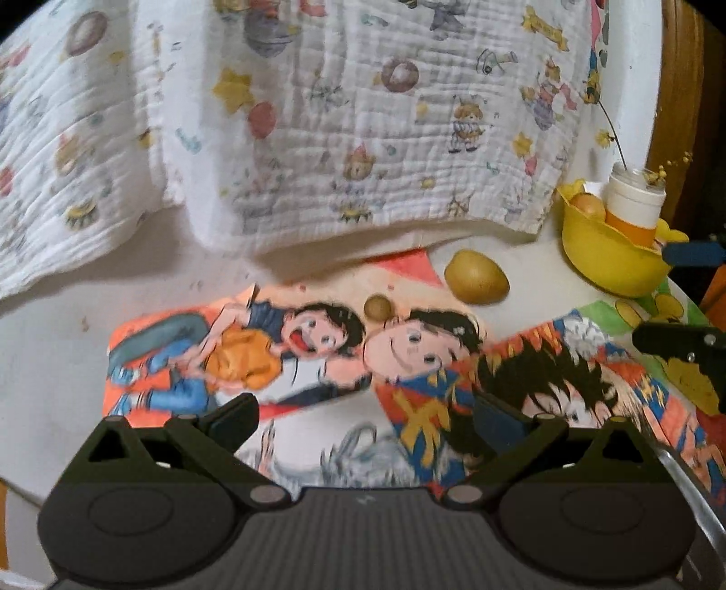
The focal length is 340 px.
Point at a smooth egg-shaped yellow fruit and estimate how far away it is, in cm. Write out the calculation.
Pixel: (475, 276)
Endpoints: (463, 302), (490, 258)
Apparent size = sqrt((490 - 463)^2 + (302 - 258)^2) = 52 px
Real size: about 5.4 cm
Distance = focal length * real size / apparent size = 340 * 5.4 / 52 = 35.3 cm
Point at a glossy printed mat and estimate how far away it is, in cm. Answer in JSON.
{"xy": [318, 345], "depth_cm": 30.6}
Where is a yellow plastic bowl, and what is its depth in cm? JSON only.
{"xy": [608, 259], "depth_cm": 33.2}
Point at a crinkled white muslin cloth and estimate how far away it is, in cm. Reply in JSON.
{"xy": [363, 114], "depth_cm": 24.6}
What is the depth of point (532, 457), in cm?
7.2
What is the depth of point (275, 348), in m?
0.30
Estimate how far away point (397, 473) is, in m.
0.21
